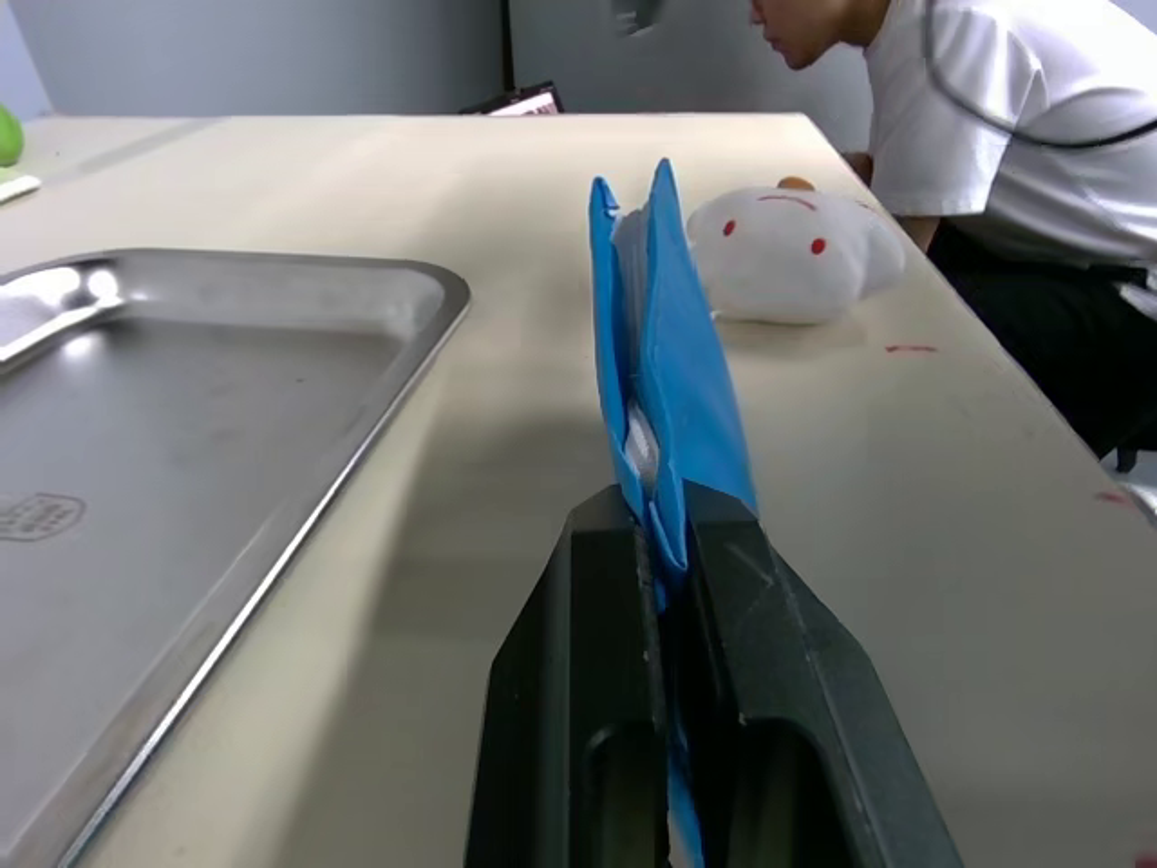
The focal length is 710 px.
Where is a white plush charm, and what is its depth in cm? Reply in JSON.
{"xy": [789, 254], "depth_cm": 27.7}
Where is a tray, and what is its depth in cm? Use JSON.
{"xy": [194, 398], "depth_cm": 26.4}
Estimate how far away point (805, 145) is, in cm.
57.1
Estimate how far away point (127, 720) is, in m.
0.14
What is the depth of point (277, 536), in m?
0.18
